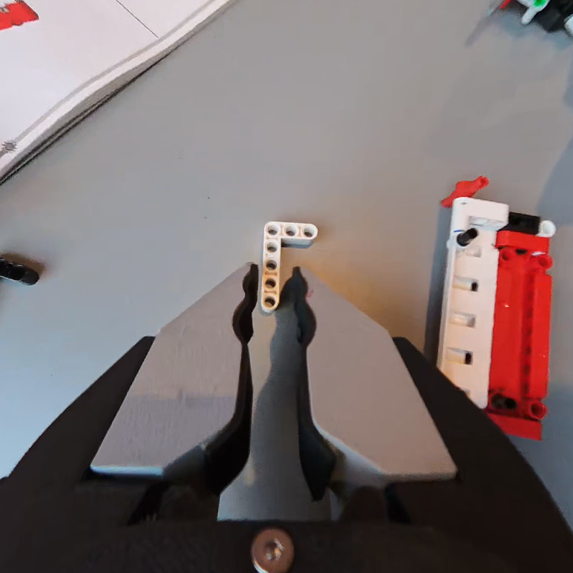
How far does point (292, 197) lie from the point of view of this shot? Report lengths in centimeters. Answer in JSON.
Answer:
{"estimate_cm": 17}
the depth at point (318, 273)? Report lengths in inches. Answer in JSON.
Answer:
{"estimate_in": 6}
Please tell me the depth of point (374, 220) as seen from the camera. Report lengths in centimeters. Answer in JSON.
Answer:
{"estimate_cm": 17}
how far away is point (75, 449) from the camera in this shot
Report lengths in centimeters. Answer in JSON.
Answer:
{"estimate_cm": 6}
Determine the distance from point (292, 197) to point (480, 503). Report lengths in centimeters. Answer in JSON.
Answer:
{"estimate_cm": 14}
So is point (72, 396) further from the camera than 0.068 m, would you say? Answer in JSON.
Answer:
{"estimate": true}
